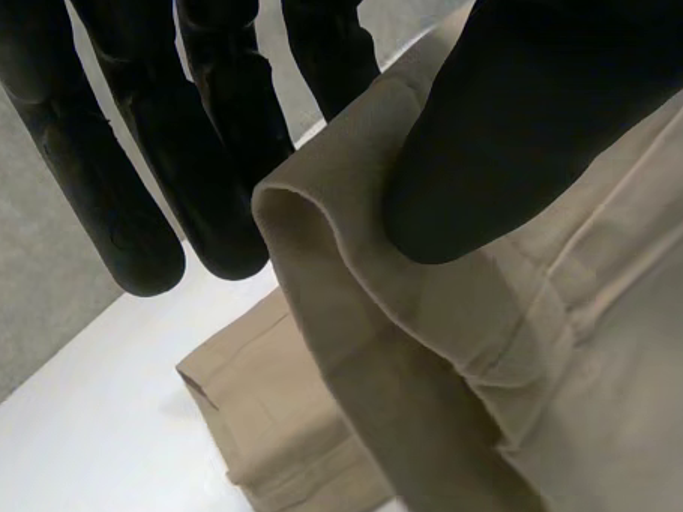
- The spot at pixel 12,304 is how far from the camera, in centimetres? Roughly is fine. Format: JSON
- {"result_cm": 71}
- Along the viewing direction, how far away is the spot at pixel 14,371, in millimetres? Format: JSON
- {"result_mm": 719}
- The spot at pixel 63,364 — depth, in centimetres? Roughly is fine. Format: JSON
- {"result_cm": 70}
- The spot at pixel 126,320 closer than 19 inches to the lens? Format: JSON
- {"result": false}
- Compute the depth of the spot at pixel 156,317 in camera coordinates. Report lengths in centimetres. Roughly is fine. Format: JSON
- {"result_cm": 66}
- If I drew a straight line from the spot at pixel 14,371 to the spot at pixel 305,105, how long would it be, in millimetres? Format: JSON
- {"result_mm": 580}
